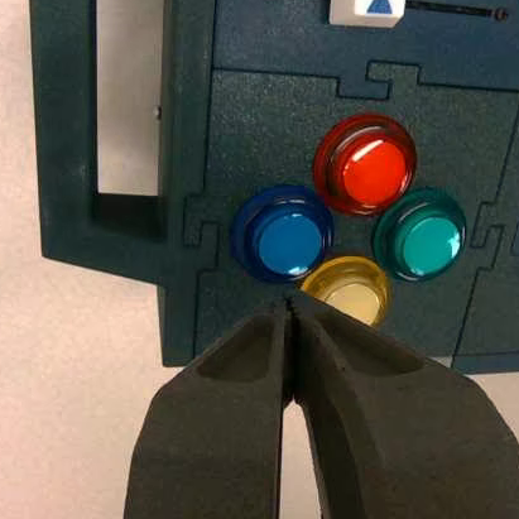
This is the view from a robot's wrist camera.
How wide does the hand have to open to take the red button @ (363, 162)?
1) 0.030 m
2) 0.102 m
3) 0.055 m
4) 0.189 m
1)
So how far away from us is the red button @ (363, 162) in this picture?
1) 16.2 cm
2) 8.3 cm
1)
